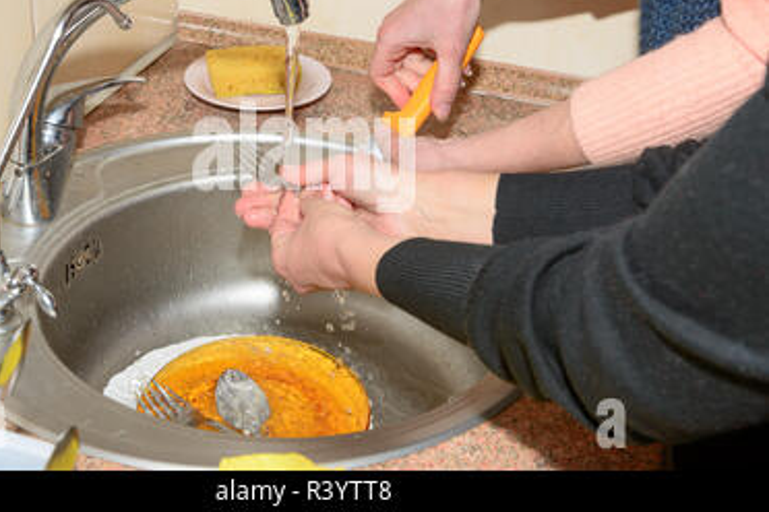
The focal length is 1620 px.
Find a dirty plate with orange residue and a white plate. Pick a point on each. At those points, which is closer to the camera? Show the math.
Dirty plate with orange residue: at (282, 380), depth ≈ 142.8 cm
White plate: at (261, 102), depth ≈ 158.5 cm
Depths: 142.8 < 158.5
Answer: dirty plate with orange residue
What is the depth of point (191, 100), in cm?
159.9
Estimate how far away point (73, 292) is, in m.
1.407
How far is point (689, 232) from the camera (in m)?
0.941
